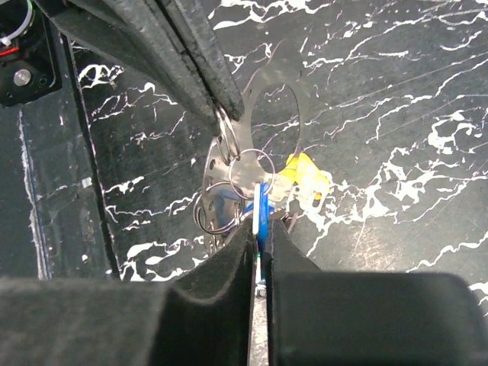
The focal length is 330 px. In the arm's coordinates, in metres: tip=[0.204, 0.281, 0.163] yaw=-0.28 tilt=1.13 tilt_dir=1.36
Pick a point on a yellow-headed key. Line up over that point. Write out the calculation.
Yellow-headed key: at (303, 180)
Where the gripper would land: (291, 247)
Error right in the picture: about 0.012 m
Error up in the picture: about 0.059 m
Picture right, in the arm's axes = (cos(yaw), sin(yaw)) = (cos(-0.28), sin(-0.28)) = (0.961, -0.276)
Picture up, in the arm's axes = (-sin(yaw), cos(yaw)) = (0.276, 0.961)
Move = error right * picture right + error up * picture up = 0.012 * (0.961, -0.276) + 0.059 * (0.276, 0.961) = (0.028, 0.053) m
New position = tip + move = (0.204, 0.281) + (0.028, 0.053) = (0.232, 0.334) m
Length of the move = sqrt(0.028^2 + 0.053^2) = 0.060 m
Already lined up (within 0.02 m)? 0.060 >= 0.02, so no
